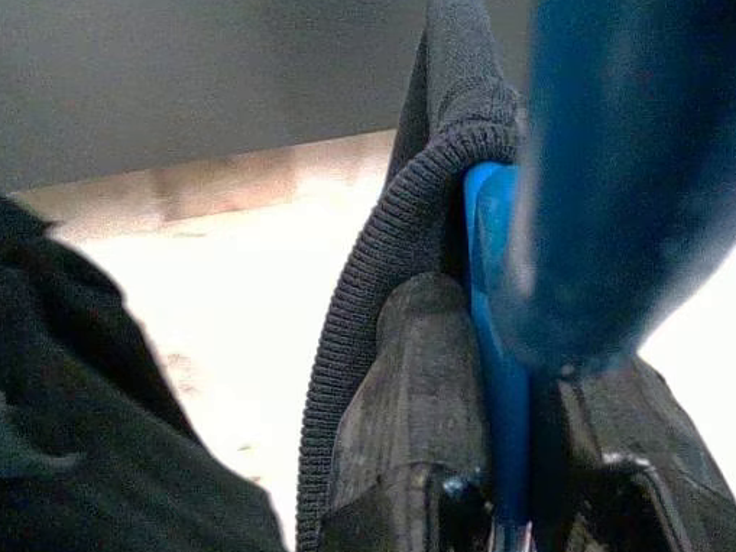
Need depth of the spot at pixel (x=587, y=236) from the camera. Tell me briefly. About 6.8 cm.
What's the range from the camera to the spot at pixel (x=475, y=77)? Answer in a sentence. Its depth is about 11.5 cm.
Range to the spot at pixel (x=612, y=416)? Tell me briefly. Depth: 6.0 cm.
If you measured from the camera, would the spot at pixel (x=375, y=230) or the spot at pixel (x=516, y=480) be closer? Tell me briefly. The spot at pixel (x=516, y=480), it seems.
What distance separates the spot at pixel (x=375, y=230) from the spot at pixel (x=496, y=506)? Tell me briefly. 4.6 cm
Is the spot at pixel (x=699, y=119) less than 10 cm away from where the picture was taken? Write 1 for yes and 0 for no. 1
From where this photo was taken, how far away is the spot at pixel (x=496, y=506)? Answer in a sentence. It's roughly 7.0 cm from the lens.
